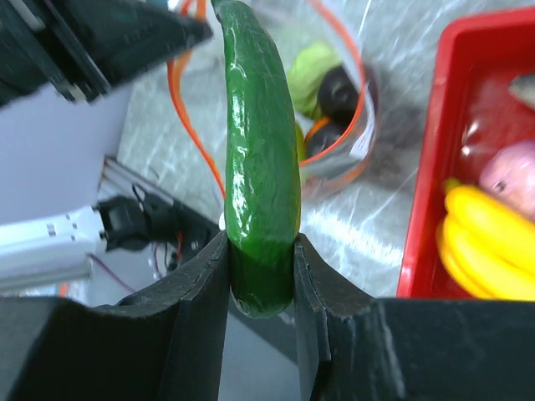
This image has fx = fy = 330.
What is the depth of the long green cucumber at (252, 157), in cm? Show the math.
True span ≈ 2.8 cm
Edge pixels: (226, 159), (297, 155)
Apparent span = √((297 - 226)² + (159 - 155)²) = 71 px
Depth = focal length · true span / apparent span = 330 · 2.8 / 71 = 13.0 cm
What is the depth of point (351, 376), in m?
0.04
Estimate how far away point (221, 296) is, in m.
0.11
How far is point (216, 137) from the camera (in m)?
0.58
